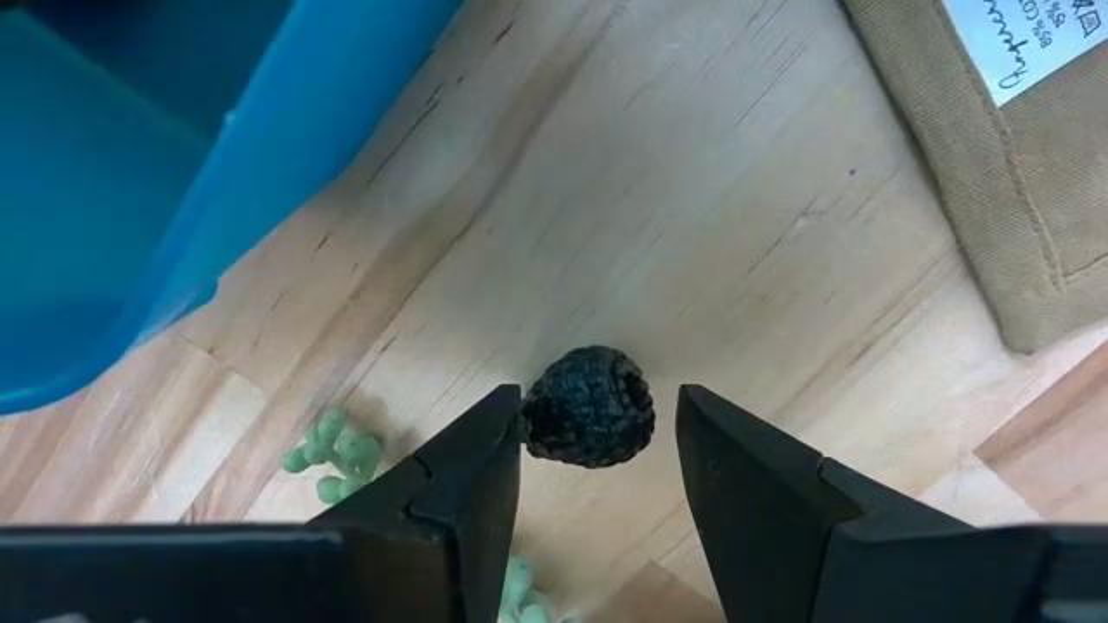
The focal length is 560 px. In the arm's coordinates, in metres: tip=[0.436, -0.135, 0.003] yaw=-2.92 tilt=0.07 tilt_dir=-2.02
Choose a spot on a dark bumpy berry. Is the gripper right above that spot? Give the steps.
Dark bumpy berry: at (586, 404)
Where the gripper would land: (609, 414)
Offset right in the image ~ -0.004 m
Offset up in the image ~ 0.004 m
Image right, in the arm's axes = (cos(yaw), sin(yaw)) = (cos(-2.92), sin(-2.92)) = (-0.976, -0.220)
Image up, in the arm's axes = (-sin(yaw), cos(yaw)) = (0.220, -0.976)
Move = offset right * image right + offset up * image up = -0.004 * (-0.976, -0.220) + 0.004 * (0.220, -0.976) = (0.005, -0.003) m
Goal = tip + move = (0.436, -0.135) + (0.005, -0.003) = (0.441, -0.138) m
Distance to move = sqrt(0.005**2 + (-0.003)**2) = 0.006 m
Lined up (within 0.02 m)? 0.006 < 0.02, so yes
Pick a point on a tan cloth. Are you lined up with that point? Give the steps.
Tan cloth: at (1017, 156)
Where the gripper would land: (609, 414)
Offset right in the image ~ 0.079 m
Offset up in the image ~ 0.049 m
Image right, in the arm's axes = (cos(yaw), sin(yaw)) = (cos(-2.92), sin(-2.92)) = (-0.976, -0.220)
Image up, in the arm's axes = (-sin(yaw), cos(yaw)) = (0.220, -0.976)
Move = offset right * image right + offset up * image up = 0.079 * (-0.976, -0.220) + 0.049 * (0.220, -0.976) = (-0.066, -0.065) m
Goal = tip + move = (0.436, -0.135) + (-0.066, -0.065) = (0.370, -0.200) m
Distance to move = sqrt((-0.066)**2 + (-0.065)**2) = 0.093 m
Lined up (within 0.02 m)? 0.093 >= 0.02, so no
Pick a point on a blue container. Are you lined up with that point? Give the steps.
Blue container: at (194, 106)
Where the gripper would land: (609, 414)
Offset right in the image ~ -0.074 m
Offset up in the image ~ 0.058 m
Image right, in the arm's axes = (cos(yaw), sin(yaw)) = (cos(-2.92), sin(-2.92)) = (-0.976, -0.220)
Image up, in the arm's axes = (-sin(yaw), cos(yaw)) = (0.220, -0.976)
Move = offset right * image right + offset up * image up = -0.074 * (-0.976, -0.220) + 0.058 * (0.220, -0.976) = (0.085, -0.040) m
Goal = tip + move = (0.436, -0.135) + (0.085, -0.040) = (0.521, -0.175) m
Distance to move = sqrt(0.085**2 + (-0.040)**2) = 0.094 m
Lined up (within 0.02 m)? 0.094 >= 0.02, so no
